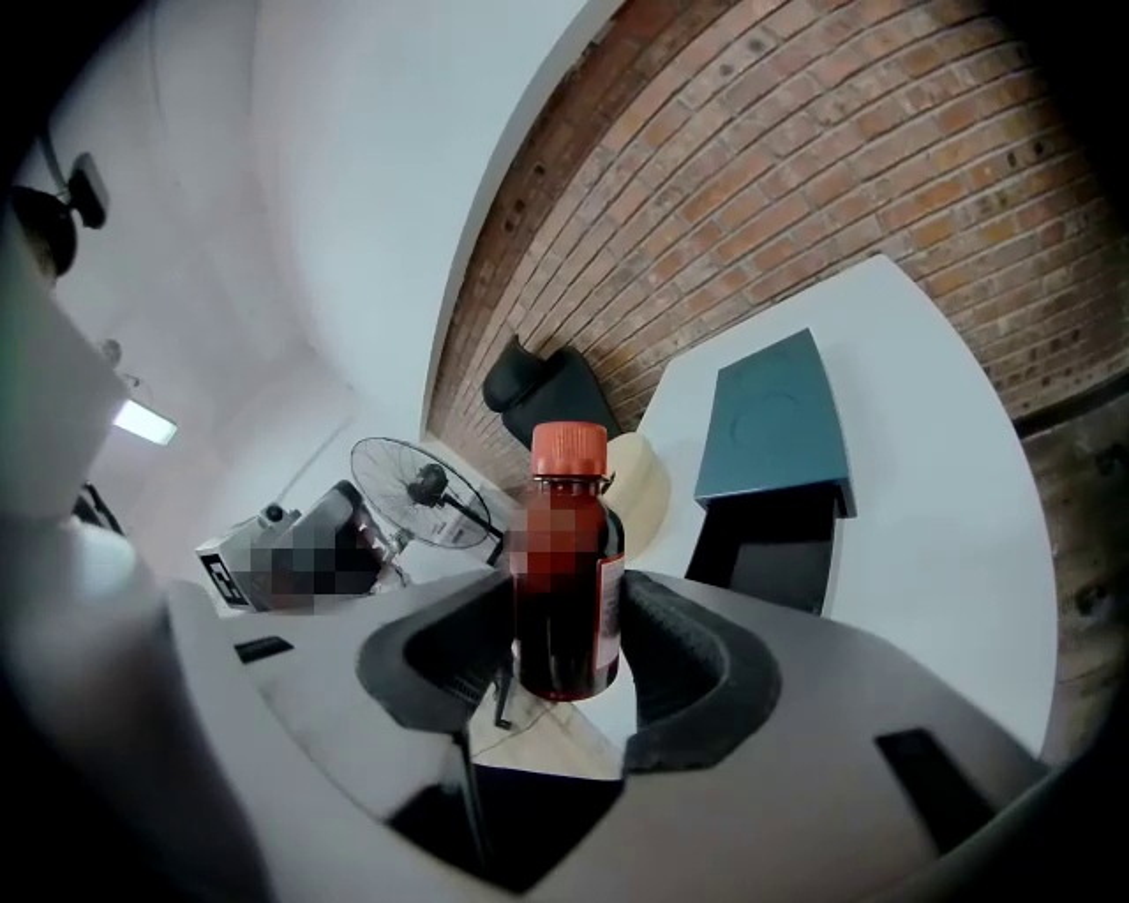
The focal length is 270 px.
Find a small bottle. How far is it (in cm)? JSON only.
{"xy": [565, 565], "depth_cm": 8.7}
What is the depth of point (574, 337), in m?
0.91
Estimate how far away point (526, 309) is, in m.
0.91
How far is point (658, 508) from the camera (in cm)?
38.9
